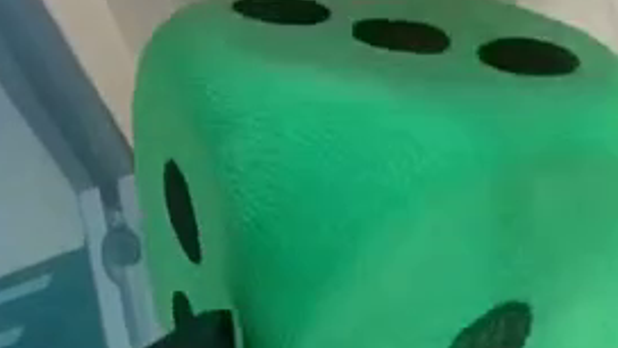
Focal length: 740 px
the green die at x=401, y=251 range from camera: 97 mm.
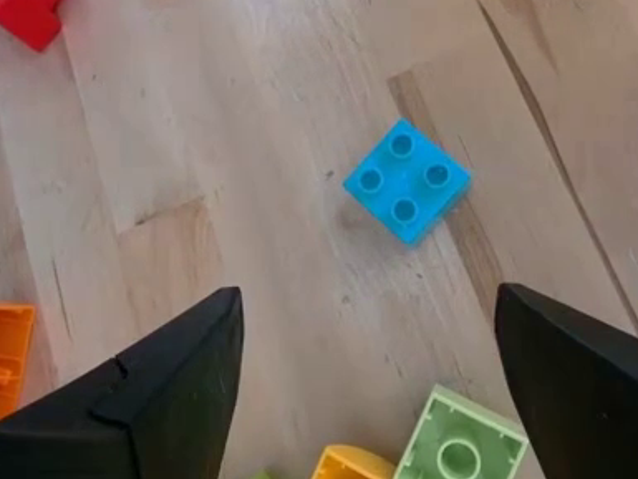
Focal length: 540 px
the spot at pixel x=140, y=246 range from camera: 233 mm.
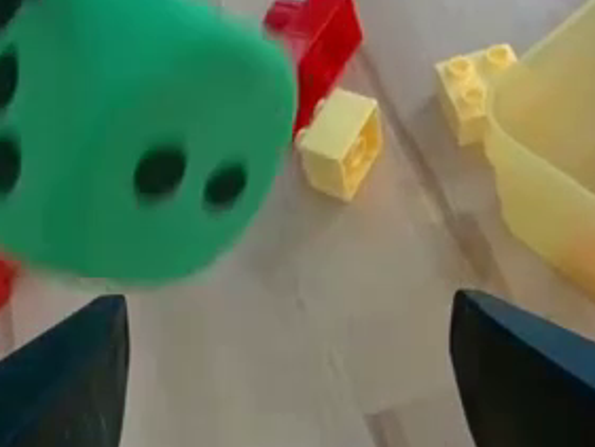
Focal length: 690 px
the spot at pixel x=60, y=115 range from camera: 160 mm.
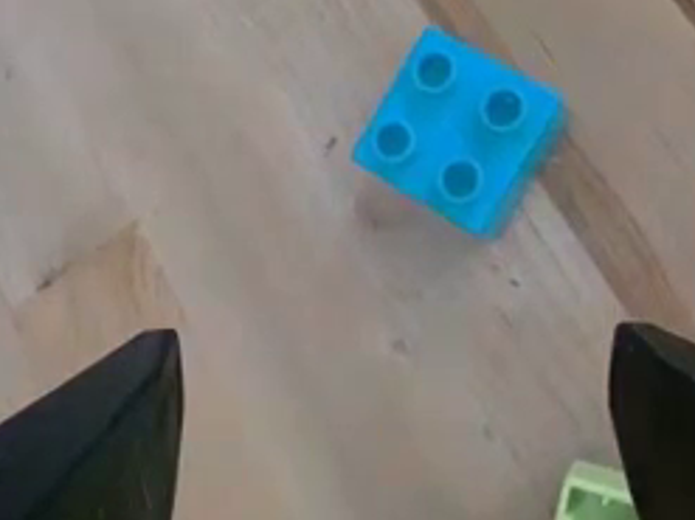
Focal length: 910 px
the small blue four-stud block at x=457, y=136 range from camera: 183 mm.
